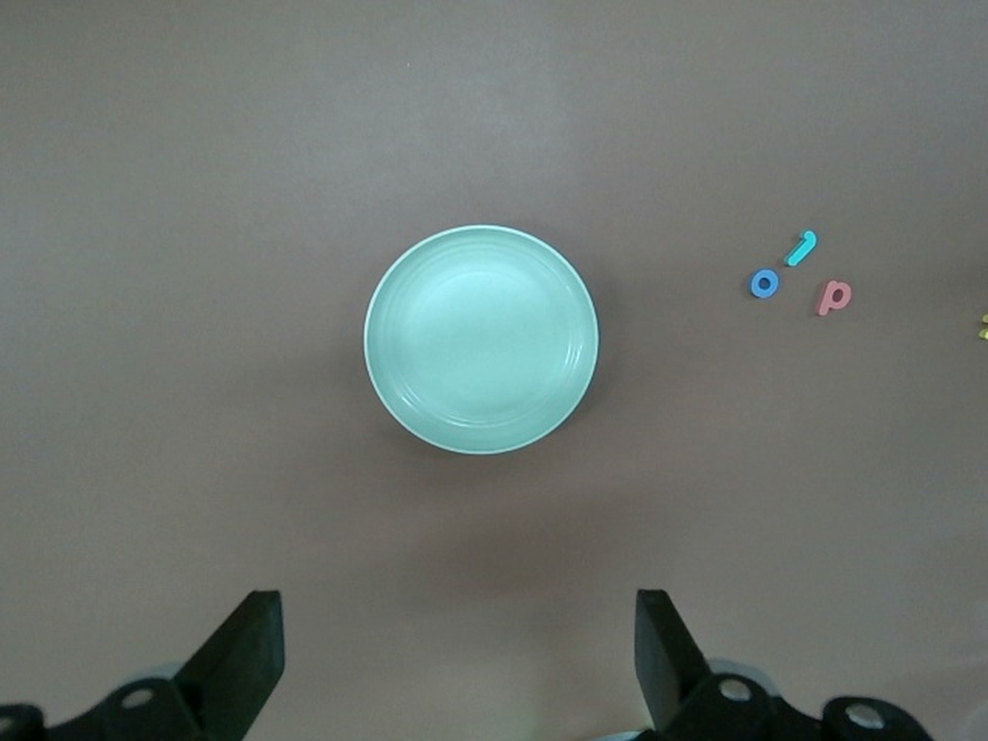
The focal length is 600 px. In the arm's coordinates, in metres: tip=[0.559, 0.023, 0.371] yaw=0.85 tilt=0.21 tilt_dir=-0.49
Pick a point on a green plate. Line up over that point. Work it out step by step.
Green plate: at (482, 338)
Where the gripper would land: (464, 324)
Offset right in the image ~ 0.015 m
Offset up in the image ~ -0.013 m
Image right, in the arm's axes = (cos(yaw), sin(yaw)) = (cos(0.85), sin(0.85)) = (0.660, 0.751)
Image up, in the arm's axes = (-sin(yaw), cos(yaw)) = (-0.751, 0.660)
Move = offset right * image right + offset up * image up = 0.015 * (0.660, 0.751) + (-0.013) * (-0.751, 0.660) = (0.020, 0.003) m
New position = tip + move = (0.559, 0.023) + (0.020, 0.003) = (0.579, 0.026) m
Length of the move = sqrt(0.020**2 + 0.003**2) = 0.02022 m
Lined up before moving (within 0.02 m)? 0.02022 >= 0.02, so no
